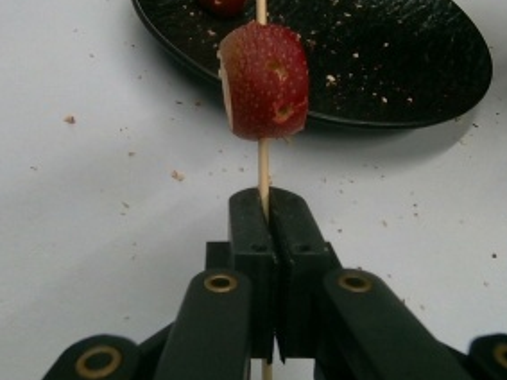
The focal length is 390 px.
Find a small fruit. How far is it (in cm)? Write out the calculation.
Location: (262, 60)
Edges: (260, 25), (269, 137)
Apparent size = sqrt((269 - 260)^2 + (137 - 25)^2) = 112 px
Physical size ≈ 2.4 cm
Distance from the camera = focal length * physical size / apparent size = 390 * 2.4 / 112 = 8.4 cm
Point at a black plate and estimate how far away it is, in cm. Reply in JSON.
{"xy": [396, 51], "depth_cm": 23.0}
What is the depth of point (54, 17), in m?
0.211
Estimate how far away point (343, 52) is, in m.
0.221
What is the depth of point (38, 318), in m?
0.119
